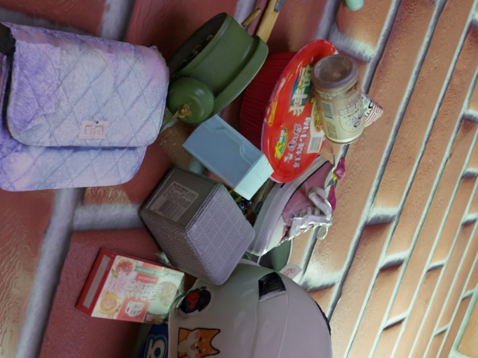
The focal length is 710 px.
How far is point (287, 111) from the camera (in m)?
0.914
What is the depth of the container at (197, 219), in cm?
85.3
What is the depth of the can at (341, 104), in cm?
92.2
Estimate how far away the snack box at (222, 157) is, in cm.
81.1
